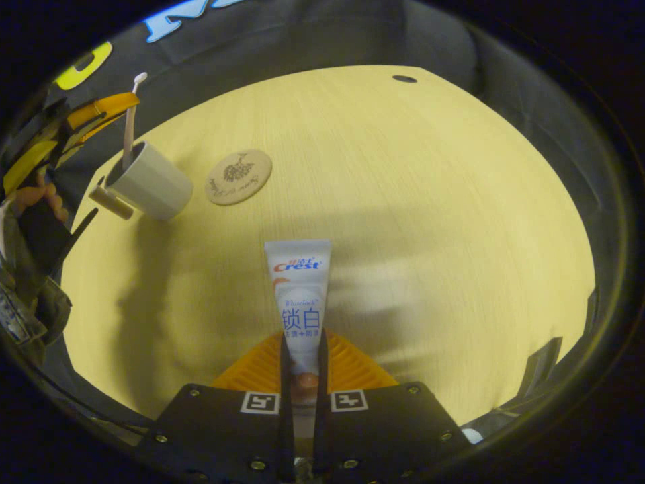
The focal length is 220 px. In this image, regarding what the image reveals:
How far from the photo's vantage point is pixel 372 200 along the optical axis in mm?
200

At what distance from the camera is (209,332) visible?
16.6cm

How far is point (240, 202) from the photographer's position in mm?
222

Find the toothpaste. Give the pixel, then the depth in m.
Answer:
(299,302), 0.127 m

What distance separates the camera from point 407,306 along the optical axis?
15.7 centimetres

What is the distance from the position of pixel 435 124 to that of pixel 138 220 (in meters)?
0.45

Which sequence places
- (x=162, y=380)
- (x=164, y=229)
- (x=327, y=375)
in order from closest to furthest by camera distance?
(x=327, y=375)
(x=162, y=380)
(x=164, y=229)

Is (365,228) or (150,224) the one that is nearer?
(365,228)

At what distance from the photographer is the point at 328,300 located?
16.8 cm

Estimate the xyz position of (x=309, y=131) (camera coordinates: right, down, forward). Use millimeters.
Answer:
(-12, -165, 257)

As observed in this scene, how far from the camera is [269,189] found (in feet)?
0.73

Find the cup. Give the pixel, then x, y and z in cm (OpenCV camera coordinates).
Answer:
(150,184), at (-17.9, -7.7, 17.6)

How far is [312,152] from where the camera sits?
238mm

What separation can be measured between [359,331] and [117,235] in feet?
1.25

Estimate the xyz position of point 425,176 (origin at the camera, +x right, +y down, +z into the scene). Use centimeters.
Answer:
(10.9, -7.9, 20.5)

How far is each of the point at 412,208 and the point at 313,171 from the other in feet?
0.36

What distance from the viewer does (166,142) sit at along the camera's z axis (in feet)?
1.09

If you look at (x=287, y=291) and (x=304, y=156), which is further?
(x=304, y=156)

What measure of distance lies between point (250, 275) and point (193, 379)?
0.446 ft
